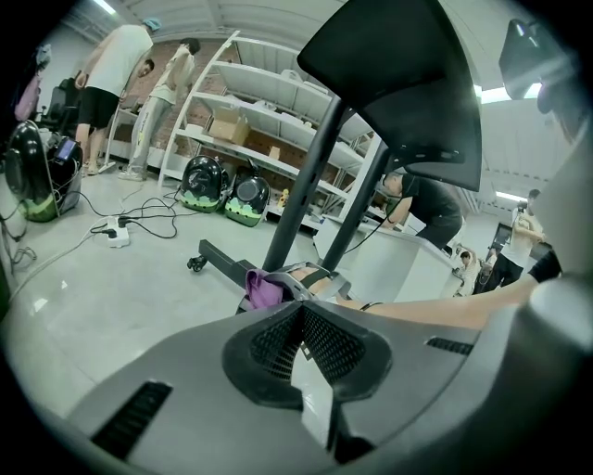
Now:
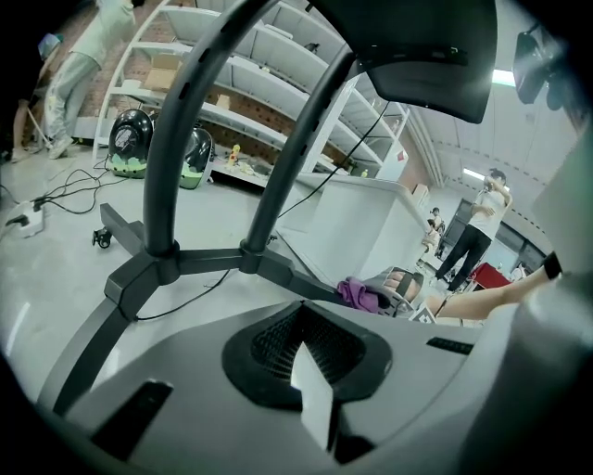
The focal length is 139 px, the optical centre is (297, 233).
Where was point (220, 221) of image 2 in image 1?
hidden
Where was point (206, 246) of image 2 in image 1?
hidden
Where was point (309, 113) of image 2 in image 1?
[361, 200]
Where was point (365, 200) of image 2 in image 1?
[397, 249]
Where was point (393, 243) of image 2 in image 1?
[419, 281]
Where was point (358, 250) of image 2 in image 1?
[391, 287]
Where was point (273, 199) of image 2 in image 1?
[337, 253]
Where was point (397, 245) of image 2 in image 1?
[422, 282]
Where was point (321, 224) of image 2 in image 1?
[363, 264]
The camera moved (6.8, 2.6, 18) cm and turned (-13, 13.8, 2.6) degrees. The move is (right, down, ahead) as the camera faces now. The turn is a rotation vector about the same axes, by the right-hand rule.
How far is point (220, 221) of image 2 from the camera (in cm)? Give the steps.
Same point in image 1: hidden, so can't triangulate
Depth ≈ 64.2 cm
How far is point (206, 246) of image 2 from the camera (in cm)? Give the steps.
Same point in image 1: hidden, so can't triangulate
Depth ≈ 44.5 cm
